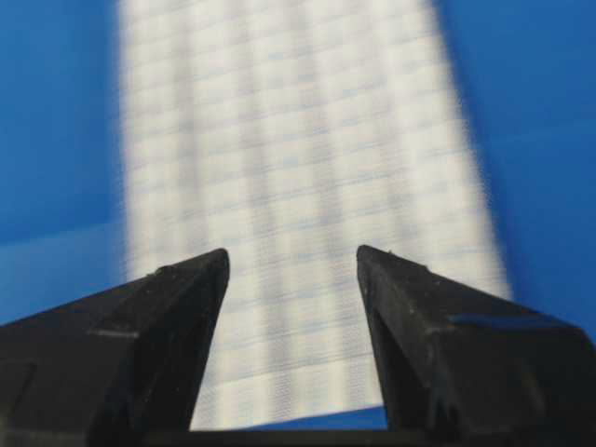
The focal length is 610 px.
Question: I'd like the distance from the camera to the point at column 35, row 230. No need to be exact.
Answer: 25 cm

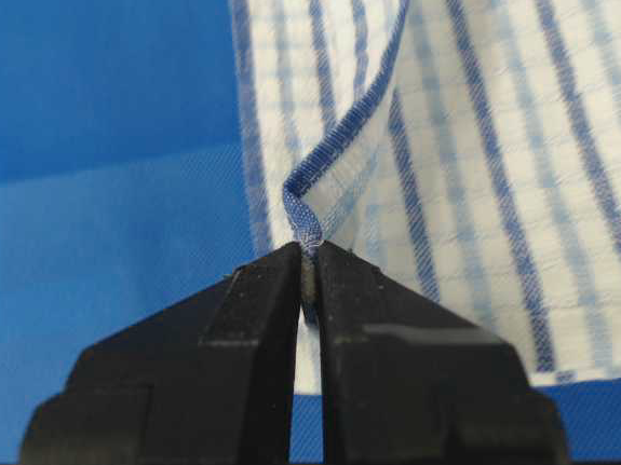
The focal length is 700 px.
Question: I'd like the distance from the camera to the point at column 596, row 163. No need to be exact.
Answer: 20 cm

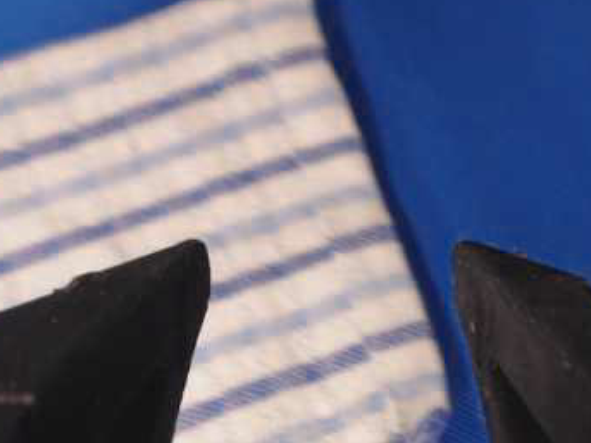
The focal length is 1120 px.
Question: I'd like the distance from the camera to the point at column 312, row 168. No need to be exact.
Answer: 30 cm

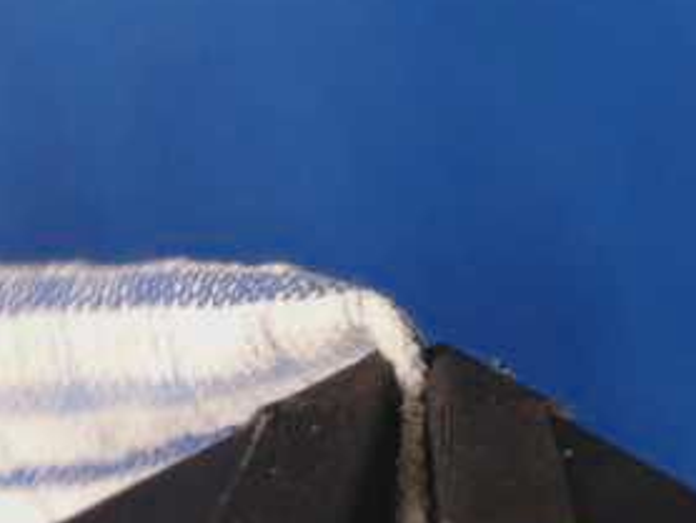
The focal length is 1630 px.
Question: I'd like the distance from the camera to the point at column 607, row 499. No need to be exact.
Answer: 10 cm

